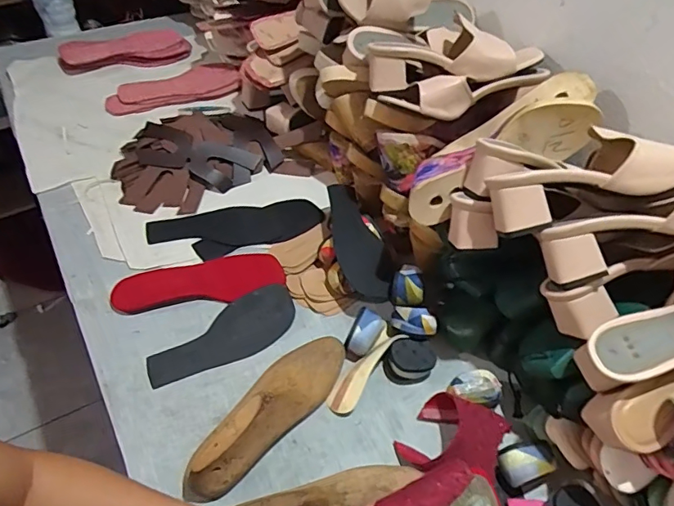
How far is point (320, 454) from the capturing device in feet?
1.916

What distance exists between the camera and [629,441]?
1.536ft

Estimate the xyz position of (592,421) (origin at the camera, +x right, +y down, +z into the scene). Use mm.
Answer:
(256, 169, 501)

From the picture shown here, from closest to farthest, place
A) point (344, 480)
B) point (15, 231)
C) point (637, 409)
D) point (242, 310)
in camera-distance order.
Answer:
point (637, 409), point (344, 480), point (242, 310), point (15, 231)

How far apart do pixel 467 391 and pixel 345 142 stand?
1.405 feet

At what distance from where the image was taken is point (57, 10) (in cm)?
121.4

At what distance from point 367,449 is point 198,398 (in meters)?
0.219

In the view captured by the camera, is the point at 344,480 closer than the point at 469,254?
Yes

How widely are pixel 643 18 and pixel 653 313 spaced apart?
0.345 m

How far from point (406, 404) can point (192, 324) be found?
0.309 m

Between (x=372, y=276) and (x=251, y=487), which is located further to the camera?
(x=372, y=276)

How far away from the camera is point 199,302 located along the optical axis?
2.313 feet

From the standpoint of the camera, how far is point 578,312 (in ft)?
1.723

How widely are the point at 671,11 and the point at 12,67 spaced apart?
3.943 ft

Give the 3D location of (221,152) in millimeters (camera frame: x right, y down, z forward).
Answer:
(-206, -179, 871)

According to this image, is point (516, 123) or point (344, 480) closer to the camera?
point (344, 480)

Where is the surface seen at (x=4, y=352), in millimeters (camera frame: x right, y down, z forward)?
(-1039, 312, 1523)

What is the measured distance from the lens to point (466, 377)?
2.059 ft

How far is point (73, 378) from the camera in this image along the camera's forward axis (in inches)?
58.67

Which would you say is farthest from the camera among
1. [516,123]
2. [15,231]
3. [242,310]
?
[15,231]

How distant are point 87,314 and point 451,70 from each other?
59.7 centimetres

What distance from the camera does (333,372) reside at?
2.031 feet

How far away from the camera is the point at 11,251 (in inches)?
67.32
